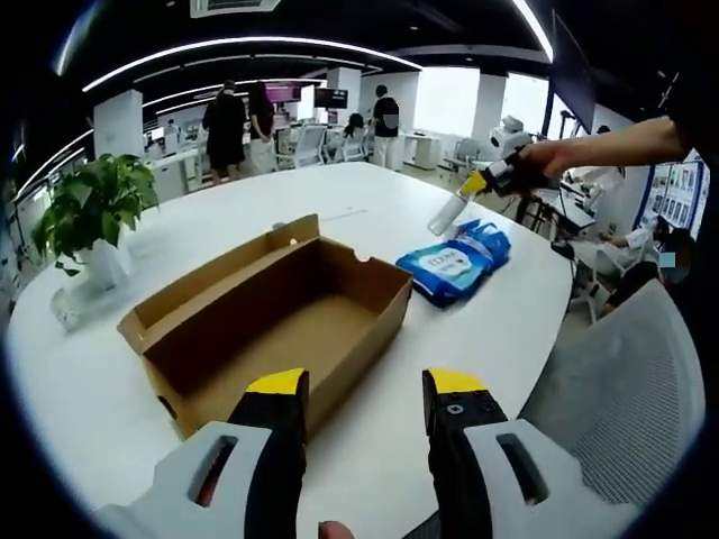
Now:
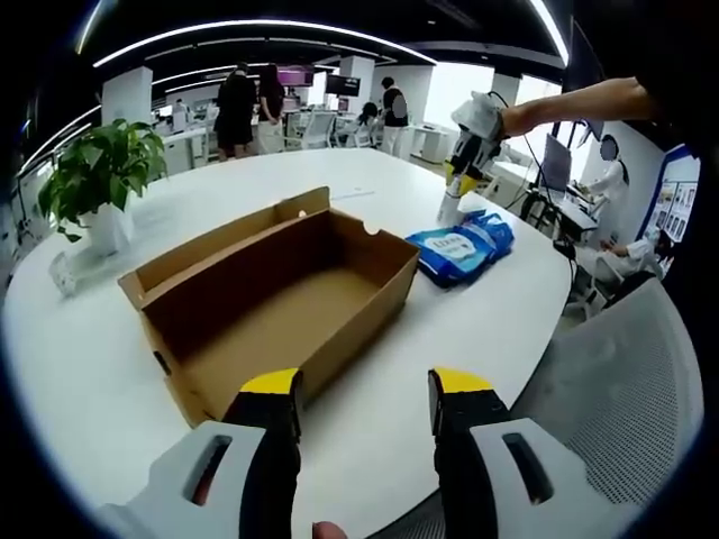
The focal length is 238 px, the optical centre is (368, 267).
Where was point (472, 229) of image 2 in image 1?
[467, 242]
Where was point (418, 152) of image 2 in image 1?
[411, 159]
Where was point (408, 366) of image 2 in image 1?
[407, 390]
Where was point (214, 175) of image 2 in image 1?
[207, 201]
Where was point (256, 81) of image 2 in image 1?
[245, 98]
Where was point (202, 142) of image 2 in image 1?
[195, 163]
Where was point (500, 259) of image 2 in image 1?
[497, 270]
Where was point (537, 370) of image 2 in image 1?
[539, 380]
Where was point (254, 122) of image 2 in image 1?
[245, 141]
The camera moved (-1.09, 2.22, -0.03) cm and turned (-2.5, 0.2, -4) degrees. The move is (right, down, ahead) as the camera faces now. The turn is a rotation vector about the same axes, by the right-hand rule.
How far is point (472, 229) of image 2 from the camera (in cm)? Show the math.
Match in image 1: (467, 242)
Lens distortion: too large to triangulate
Depth by eye ≈ 46.3 cm
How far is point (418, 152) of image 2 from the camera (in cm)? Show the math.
Match in image 1: (411, 159)
Lens distortion: too large to triangulate
Depth by eye ≈ 461.5 cm
